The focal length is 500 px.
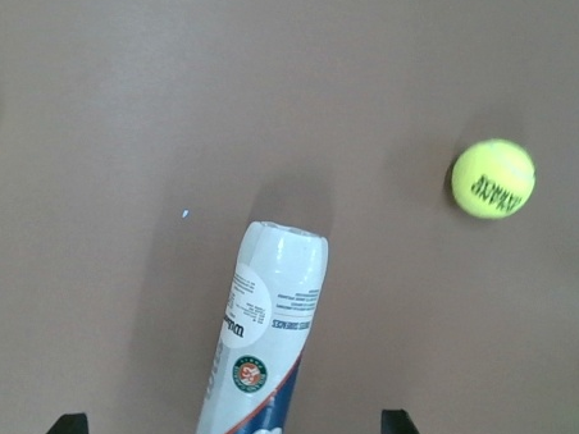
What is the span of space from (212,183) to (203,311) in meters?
0.117

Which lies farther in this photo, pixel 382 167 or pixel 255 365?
pixel 382 167

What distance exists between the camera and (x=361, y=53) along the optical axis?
0.450m

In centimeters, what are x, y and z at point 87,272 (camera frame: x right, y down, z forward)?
(-17.6, 4.8, 42.2)

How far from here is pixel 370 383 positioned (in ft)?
1.606

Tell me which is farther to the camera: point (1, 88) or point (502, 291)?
point (502, 291)

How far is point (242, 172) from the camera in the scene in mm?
440

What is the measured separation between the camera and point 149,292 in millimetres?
435

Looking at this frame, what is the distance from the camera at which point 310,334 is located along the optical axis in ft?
1.546

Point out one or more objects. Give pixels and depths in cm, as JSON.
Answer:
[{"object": "can", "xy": [263, 352], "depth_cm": 39.1}]

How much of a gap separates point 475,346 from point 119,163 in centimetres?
39.0

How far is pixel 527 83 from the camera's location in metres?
0.486

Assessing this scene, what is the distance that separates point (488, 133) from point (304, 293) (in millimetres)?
243

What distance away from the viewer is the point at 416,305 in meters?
0.489

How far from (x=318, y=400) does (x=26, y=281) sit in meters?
0.291

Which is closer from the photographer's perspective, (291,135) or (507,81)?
(291,135)

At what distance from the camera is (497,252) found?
501 millimetres

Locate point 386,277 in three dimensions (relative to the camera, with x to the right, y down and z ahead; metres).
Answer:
(0.093, 0.058, 0.479)
